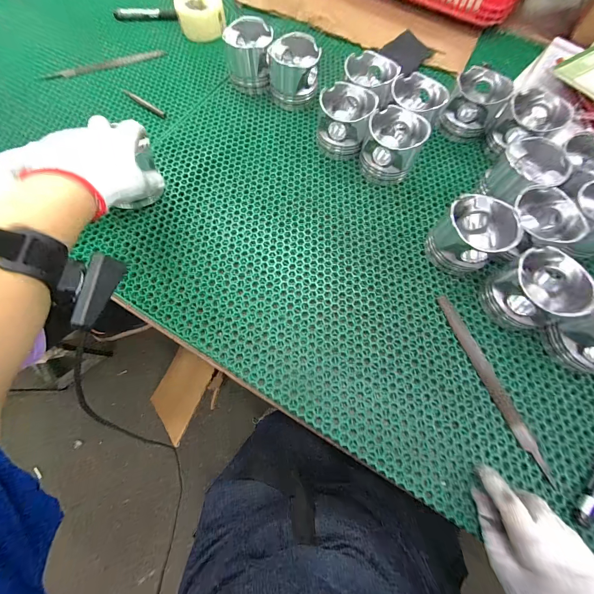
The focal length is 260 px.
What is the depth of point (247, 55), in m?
0.44
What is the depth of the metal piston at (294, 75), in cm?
47.5
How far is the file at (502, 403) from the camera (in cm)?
33.2
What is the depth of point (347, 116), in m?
0.40
